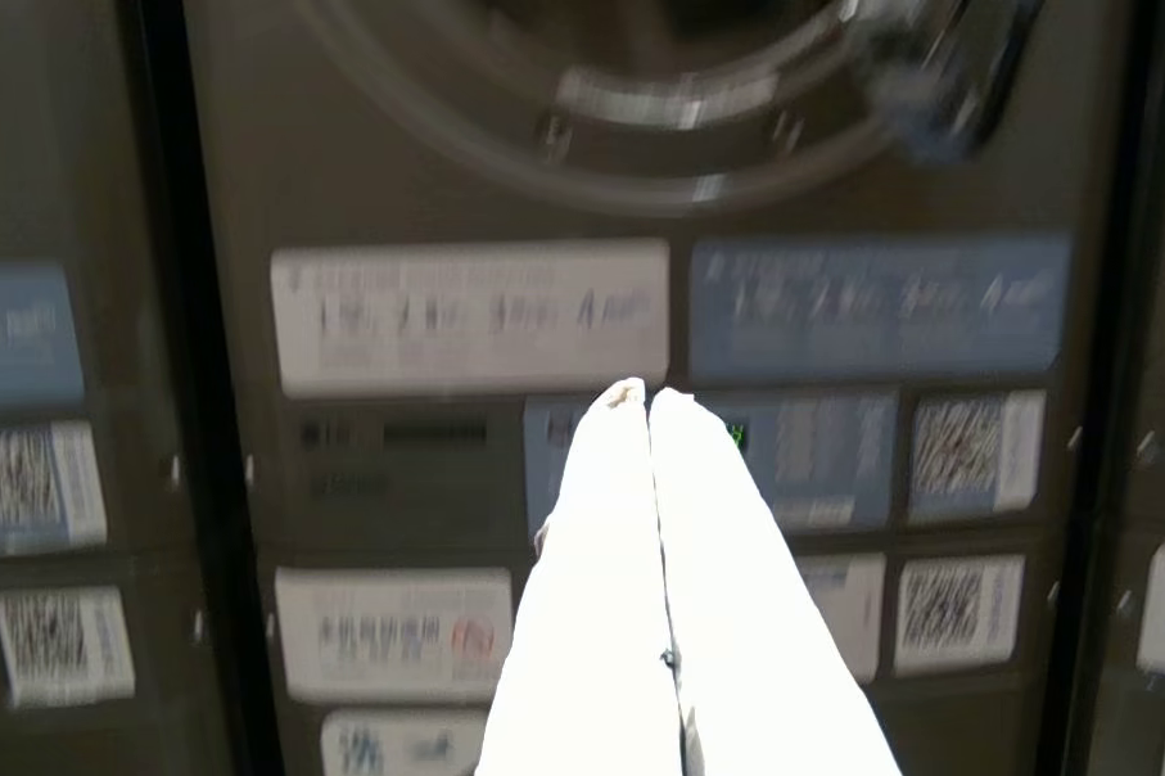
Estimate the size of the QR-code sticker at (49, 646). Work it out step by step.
Real size ≈ 9.7 cm
Endpoints: (4, 652), (126, 637)
Size in the image = √((126 - 4)² + (652 - 637)²) = 123 px
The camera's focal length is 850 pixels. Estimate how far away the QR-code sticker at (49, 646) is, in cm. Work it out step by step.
Depth = focal length × real size / size in the image = 850 × 9.7 / 123 = 67.0 cm
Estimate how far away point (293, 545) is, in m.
0.667
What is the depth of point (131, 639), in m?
0.690
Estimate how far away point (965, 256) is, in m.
0.616
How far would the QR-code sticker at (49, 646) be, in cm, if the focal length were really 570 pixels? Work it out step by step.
Depth = focal length × real size / size in the image = 570 × 9.7 / 123 = 45.0 cm
